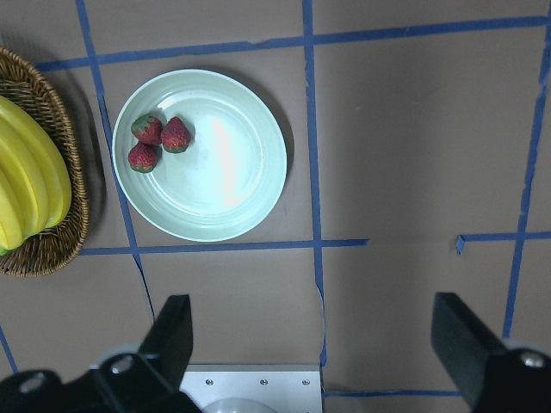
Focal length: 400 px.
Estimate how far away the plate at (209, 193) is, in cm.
45.5
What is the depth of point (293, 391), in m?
0.579
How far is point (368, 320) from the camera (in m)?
0.537
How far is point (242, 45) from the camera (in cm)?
42.4
